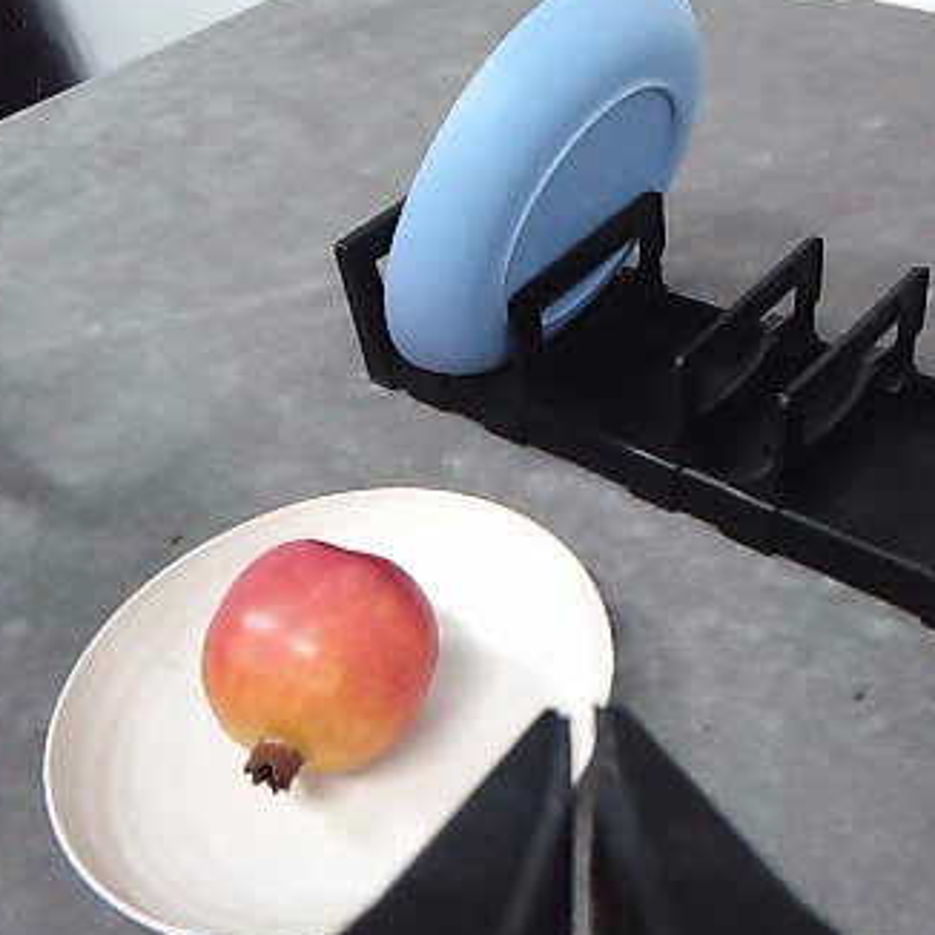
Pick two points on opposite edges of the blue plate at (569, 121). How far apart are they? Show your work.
Actual size ≈ 18.3 cm
Edges: (387, 324), (687, 3)
Apparent size = √((687 − 387)² + (324 − 3)²) = 439 px
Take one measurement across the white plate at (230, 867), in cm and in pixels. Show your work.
Actual size ≈ 20.1 cm
Edges: (76, 868), (561, 546)
Apparent size = √((561 − 76)² + (868 − 546)²) = 582 px
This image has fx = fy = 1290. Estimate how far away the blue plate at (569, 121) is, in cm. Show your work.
Depth = focal length × actual size ÷ apparent size = 1290 × 18.3 ÷ 439 = 53.8 cm
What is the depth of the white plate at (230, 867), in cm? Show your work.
Depth = focal length × actual size ÷ apparent size = 1290 × 20.1 ÷ 582 = 44.6 cm
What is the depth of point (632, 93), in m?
0.525
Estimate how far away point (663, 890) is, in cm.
8.8
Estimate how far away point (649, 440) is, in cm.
55.7
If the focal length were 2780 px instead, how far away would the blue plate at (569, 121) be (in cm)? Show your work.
Depth = focal length × actual size ÷ apparent size = 2780 × 18.3 ÷ 439 = 115.9 cm
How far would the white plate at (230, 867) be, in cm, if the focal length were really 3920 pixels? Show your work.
Depth = focal length × actual size ÷ apparent size = 3920 × 20.1 ÷ 582 = 135.4 cm
